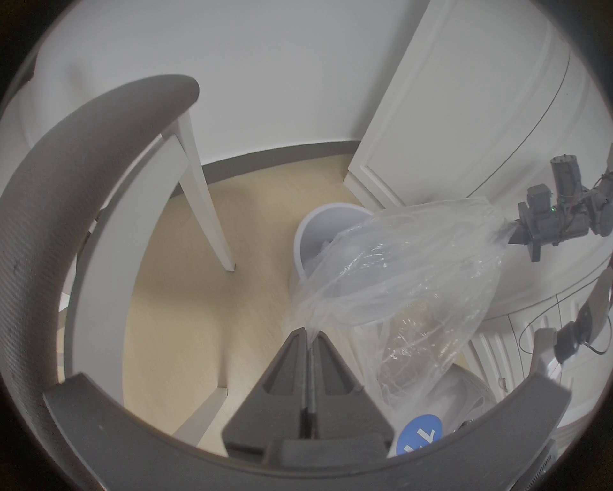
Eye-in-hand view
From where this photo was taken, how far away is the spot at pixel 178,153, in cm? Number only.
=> 12.4
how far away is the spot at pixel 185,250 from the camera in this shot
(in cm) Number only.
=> 43.3
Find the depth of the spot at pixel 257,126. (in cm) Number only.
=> 48.8
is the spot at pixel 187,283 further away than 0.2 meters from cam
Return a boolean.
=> True
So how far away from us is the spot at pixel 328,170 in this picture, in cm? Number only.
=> 75.9
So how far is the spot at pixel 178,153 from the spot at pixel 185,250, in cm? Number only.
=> 40.6
